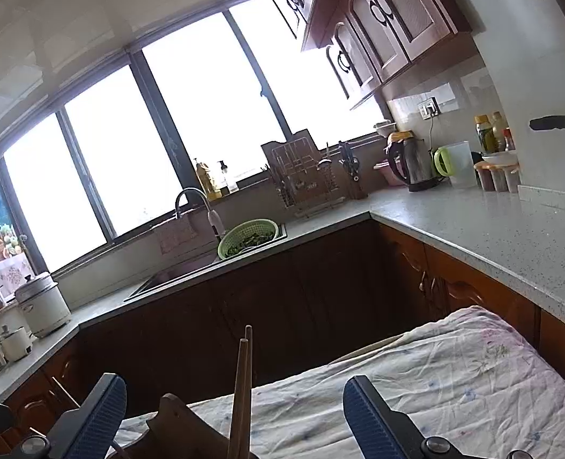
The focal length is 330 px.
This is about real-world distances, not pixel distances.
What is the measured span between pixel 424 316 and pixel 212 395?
1.04 m

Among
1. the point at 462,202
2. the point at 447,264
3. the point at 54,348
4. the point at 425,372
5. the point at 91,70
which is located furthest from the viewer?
the point at 91,70

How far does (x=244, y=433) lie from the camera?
0.17 metres

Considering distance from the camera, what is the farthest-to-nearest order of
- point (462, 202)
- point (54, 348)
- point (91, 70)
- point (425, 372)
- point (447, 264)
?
1. point (91, 70)
2. point (54, 348)
3. point (462, 202)
4. point (447, 264)
5. point (425, 372)

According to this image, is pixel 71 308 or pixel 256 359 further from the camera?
pixel 71 308

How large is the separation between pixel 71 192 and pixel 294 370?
187.6 cm

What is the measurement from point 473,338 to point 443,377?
0.09 meters

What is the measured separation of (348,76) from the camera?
158.6cm

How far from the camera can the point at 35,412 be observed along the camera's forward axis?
0.83 metres

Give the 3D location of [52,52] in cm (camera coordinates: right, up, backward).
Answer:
(-124.5, 112.3, -137.7)

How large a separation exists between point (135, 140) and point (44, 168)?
2.499ft

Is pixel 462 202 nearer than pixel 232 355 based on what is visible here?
Yes

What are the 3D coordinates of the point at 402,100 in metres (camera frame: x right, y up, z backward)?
(0.699, 0.753, -1.709)

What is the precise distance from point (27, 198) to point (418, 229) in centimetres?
252.2

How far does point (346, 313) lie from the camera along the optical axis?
134.3cm

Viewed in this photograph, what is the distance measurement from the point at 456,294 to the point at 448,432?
504mm

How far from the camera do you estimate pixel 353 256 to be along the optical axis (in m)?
1.30

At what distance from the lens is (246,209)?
5.920 ft

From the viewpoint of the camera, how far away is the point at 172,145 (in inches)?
76.97

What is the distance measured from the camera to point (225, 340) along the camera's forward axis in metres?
1.35

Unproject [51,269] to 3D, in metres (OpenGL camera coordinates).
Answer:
(-1.707, -0.240, -2.019)

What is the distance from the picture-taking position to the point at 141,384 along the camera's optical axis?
1.37m

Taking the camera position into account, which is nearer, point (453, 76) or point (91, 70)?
point (453, 76)
